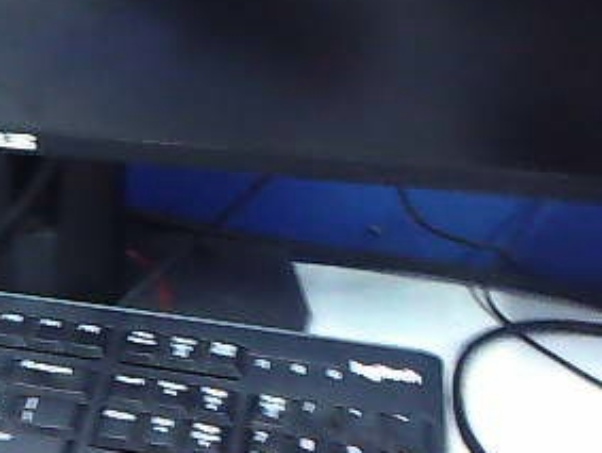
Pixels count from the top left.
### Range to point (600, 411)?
50.1 cm

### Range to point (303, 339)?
46.5 cm

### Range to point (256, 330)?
46.6 cm

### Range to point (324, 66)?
36.5 cm

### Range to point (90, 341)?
44.8 cm

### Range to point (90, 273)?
48.1 cm

